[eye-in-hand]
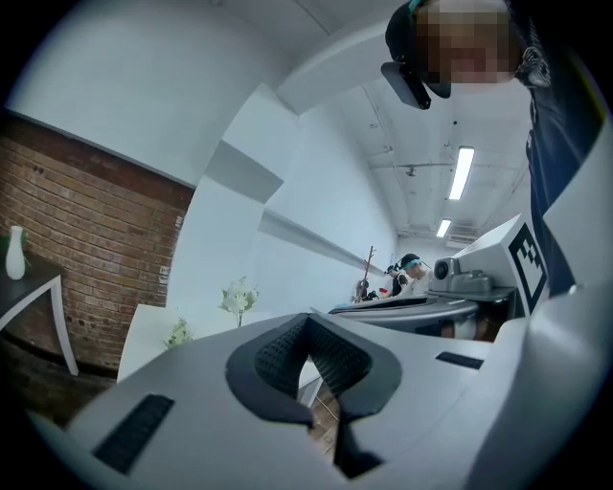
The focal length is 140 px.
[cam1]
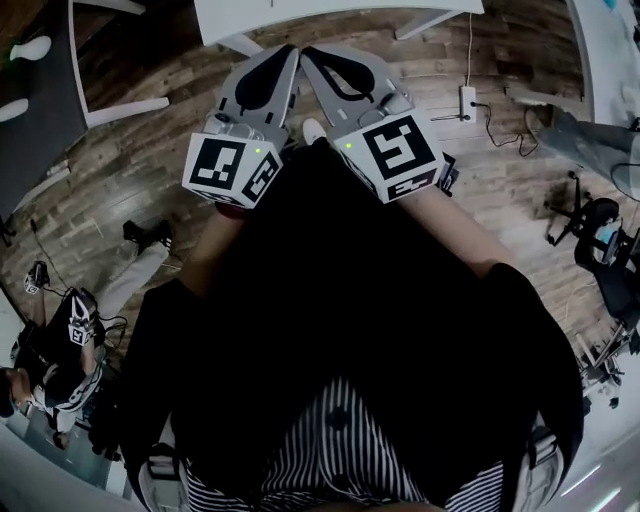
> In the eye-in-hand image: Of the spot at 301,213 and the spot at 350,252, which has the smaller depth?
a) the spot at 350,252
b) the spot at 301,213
b
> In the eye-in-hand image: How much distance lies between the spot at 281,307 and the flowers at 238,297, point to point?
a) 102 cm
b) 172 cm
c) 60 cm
a
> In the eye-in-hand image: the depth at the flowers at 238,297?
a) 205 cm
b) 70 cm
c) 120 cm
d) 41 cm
d
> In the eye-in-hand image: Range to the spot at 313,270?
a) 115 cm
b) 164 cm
b
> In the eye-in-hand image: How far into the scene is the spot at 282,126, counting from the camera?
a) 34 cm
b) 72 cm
b
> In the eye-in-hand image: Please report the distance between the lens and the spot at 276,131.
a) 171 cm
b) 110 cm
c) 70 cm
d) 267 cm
c
